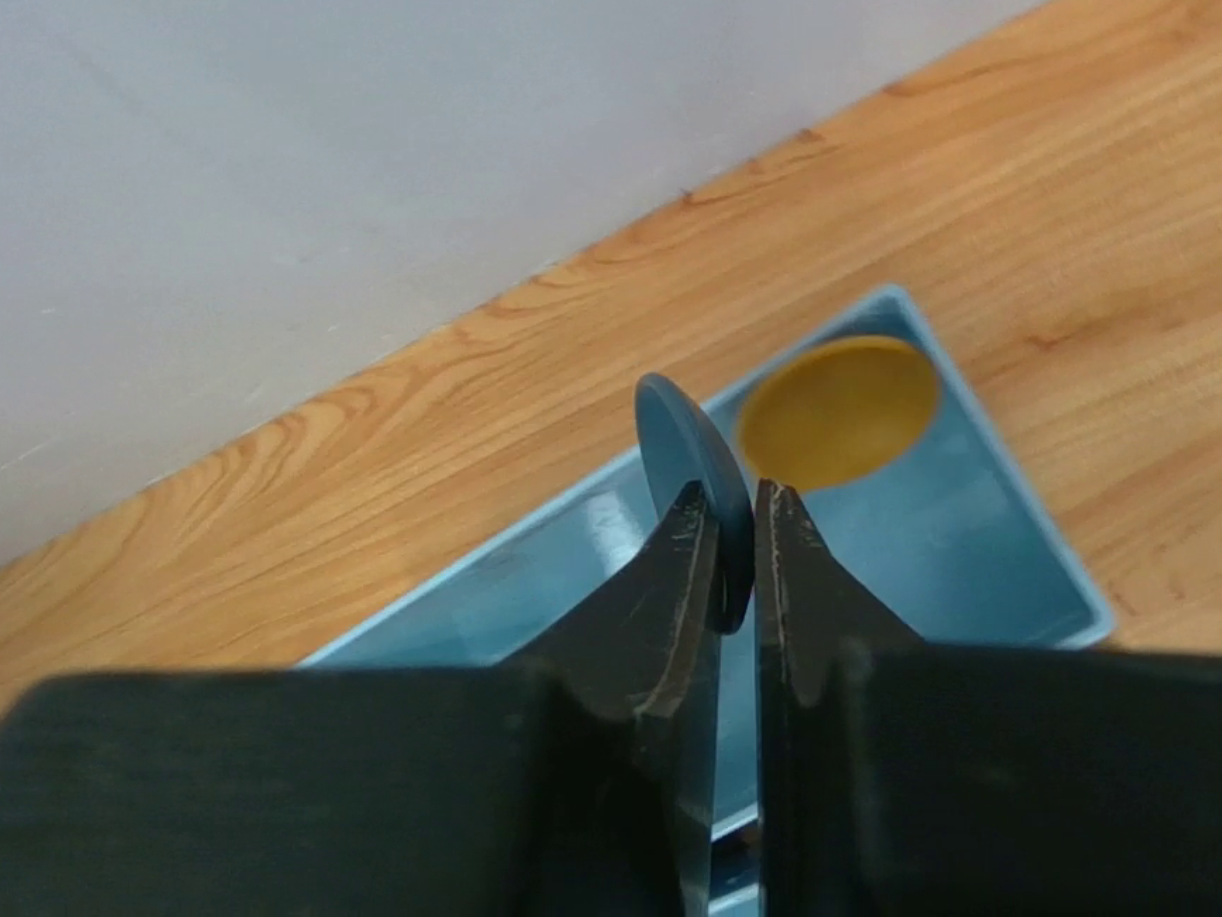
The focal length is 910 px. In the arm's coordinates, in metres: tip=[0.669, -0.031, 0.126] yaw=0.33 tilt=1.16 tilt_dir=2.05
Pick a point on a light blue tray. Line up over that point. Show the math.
Light blue tray: pixel (935, 527)
Going straight down, the gripper lands at: (855, 562)
Gap right in the image ≈ 0.022 m
Gap up in the image ≈ 0.008 m
Image right, in the arm's axes = (cos(yaw), sin(yaw)) = (cos(0.33), sin(0.33)) = (0.946, 0.324)
Image up, in the arm's axes = (-sin(yaw), cos(yaw)) = (-0.324, 0.946)
Move = gap right * image right + gap up * image up = 0.022 * (0.946, 0.324) + 0.008 * (-0.324, 0.946) = (0.018, 0.015) m
New position = tip + move = (0.669, -0.031) + (0.018, 0.015) = (0.687, -0.016) m
Distance to move = sqrt(0.018^2 + 0.015^2) = 0.023 m
Lined up to begin with (within 0.02 m)? 0.023 >= 0.02, so no
